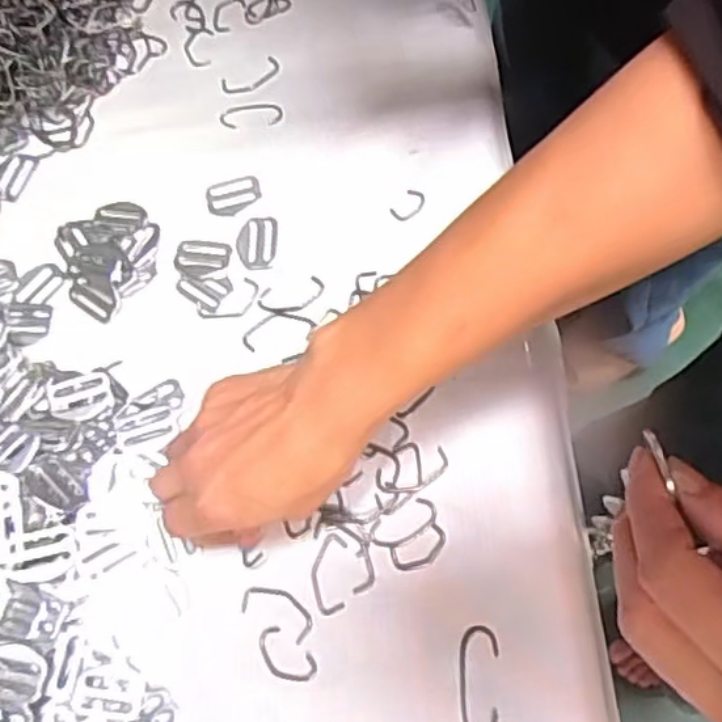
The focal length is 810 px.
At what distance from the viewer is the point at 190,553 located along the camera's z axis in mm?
439

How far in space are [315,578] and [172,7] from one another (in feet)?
1.285

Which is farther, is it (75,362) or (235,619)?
(75,362)

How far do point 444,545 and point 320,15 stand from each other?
0.356 meters

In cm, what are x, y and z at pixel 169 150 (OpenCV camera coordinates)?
(-11.8, -13.4, 52.6)

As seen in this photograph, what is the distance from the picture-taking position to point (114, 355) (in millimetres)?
482

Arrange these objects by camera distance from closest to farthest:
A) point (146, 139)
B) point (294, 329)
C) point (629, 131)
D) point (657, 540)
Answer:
point (657, 540)
point (629, 131)
point (294, 329)
point (146, 139)

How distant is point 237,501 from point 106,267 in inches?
7.64

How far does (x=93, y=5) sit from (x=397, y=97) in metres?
0.221

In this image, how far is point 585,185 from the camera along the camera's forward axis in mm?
284

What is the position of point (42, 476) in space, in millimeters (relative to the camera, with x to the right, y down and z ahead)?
(-161, 58, 450)

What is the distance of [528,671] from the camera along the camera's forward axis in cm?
39.4

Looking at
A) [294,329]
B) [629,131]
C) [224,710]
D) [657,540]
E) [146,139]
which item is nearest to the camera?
[657,540]

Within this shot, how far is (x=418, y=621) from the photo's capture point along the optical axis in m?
0.411

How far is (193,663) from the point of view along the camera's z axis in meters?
0.424

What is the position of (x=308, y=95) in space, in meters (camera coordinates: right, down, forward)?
(-0.032, -0.172, 0.527)

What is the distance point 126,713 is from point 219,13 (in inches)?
16.83

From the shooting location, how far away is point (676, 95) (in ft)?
0.866

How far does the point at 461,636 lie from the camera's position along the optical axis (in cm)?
40.5

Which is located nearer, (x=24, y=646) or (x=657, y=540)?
(x=657, y=540)

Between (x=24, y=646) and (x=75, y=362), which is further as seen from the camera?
(x=75, y=362)

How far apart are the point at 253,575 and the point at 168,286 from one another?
17.4 cm

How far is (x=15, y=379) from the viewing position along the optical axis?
475mm
